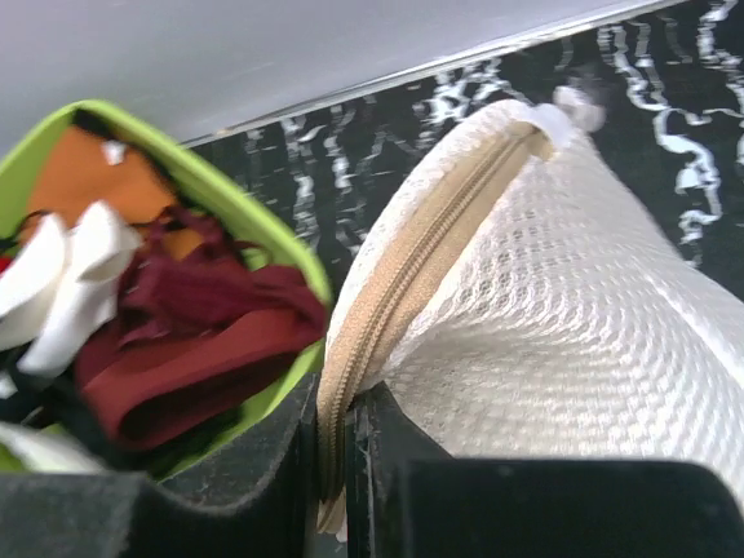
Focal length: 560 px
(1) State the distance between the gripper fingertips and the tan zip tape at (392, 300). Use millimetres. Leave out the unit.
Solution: 40
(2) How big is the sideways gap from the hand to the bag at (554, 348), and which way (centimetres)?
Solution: 5.9 right
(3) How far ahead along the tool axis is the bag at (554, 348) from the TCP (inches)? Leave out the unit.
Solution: 0.3
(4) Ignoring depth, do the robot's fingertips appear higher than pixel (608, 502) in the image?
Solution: yes
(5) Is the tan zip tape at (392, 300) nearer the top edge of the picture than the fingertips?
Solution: yes
